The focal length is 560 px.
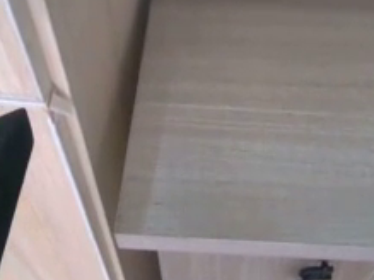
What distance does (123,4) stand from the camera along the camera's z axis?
20.68 inches

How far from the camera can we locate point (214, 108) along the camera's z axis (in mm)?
516

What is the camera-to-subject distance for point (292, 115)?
1.683 ft

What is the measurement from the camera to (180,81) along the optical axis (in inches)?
21.07

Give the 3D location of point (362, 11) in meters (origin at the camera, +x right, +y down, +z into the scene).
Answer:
(0.181, -0.133, 0.592)

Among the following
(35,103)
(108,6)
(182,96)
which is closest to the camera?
(35,103)

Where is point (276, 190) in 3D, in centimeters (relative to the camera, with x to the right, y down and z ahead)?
(7.2, 4.2, 46.9)

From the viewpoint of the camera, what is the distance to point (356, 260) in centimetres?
45.3

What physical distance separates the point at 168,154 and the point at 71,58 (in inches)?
5.22

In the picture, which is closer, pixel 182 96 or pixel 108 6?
pixel 108 6

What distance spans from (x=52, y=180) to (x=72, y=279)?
0.232 metres

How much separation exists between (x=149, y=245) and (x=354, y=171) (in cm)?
18.2

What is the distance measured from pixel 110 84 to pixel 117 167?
0.088 meters

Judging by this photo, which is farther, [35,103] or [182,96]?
[182,96]

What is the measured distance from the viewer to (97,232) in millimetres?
552

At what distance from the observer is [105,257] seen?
0.604 metres

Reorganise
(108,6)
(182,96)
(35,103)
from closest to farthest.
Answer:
(35,103) < (108,6) < (182,96)

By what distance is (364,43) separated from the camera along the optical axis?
565 mm

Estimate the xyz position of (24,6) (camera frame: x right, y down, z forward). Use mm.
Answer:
(-93, -76, 329)

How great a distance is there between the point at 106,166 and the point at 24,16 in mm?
207

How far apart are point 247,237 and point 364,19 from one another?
11.03 inches

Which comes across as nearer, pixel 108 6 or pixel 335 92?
pixel 108 6

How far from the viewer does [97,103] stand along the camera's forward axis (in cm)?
47.0
